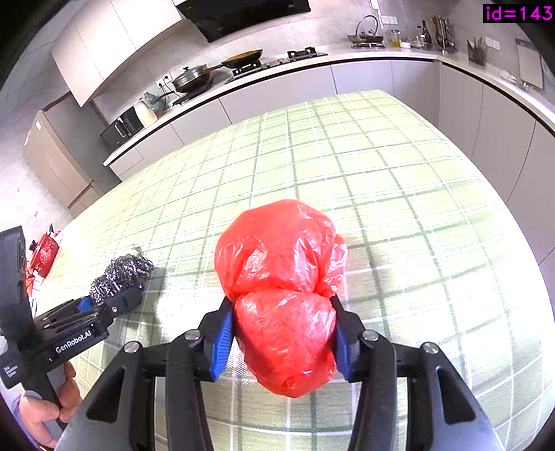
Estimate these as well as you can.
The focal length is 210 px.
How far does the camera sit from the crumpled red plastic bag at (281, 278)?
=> Maybe 9.5 centimeters.
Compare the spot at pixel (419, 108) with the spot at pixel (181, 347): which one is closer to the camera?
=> The spot at pixel (181, 347) is nearer the lens.
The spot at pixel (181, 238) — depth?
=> Depth: 20.7 centimeters.
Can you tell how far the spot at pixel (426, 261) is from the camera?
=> Looks like 11.7 centimeters.
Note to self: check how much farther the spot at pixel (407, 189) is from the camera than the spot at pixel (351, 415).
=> Something like 7.3 centimeters.
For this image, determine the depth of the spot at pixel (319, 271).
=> The camera is 10.2 centimeters from the spot at pixel (319, 271).
